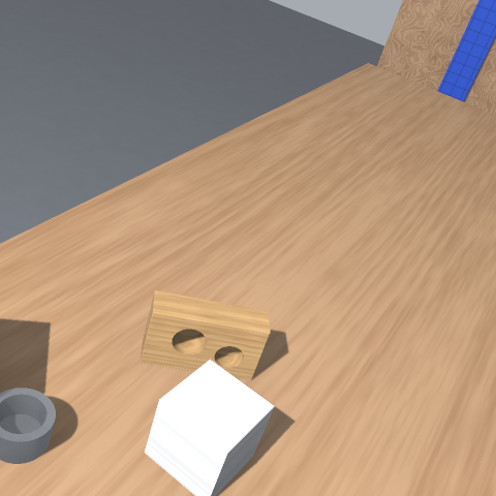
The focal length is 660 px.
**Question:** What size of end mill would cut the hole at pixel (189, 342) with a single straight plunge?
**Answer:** ~2 cm.

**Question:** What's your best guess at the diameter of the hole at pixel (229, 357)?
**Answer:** ~2 cm.

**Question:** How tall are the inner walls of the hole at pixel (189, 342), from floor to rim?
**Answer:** ~2 cm.

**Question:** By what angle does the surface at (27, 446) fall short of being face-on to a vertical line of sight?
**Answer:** ~87°.

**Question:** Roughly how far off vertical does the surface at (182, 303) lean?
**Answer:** ~90°.

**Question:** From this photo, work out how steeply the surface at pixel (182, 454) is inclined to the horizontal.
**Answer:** ~90°.

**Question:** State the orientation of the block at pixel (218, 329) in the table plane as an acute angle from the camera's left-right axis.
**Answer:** ~4°.

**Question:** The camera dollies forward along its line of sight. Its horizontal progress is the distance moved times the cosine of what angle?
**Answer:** ~33°.

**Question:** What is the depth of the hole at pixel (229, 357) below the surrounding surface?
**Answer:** ~1 cm.

